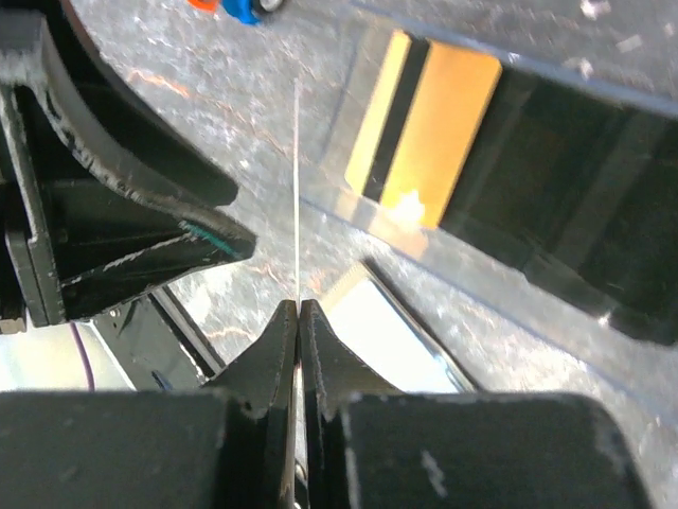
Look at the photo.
depth reading for the point at (175, 157):
18.1 centimeters.
closer to camera (the point at (76, 286) vs the point at (574, 107)):
The point at (76, 286).
line length the point at (547, 265) to the point at (362, 164):
10.9 centimeters.
the point at (515, 269) depth estimate:
24.7 centimeters.
camera depth of the point at (362, 164):
26.1 centimeters.
the point at (497, 113) observed depth:
23.5 centimeters.
camera depth of the point at (547, 265):
23.7 centimeters.
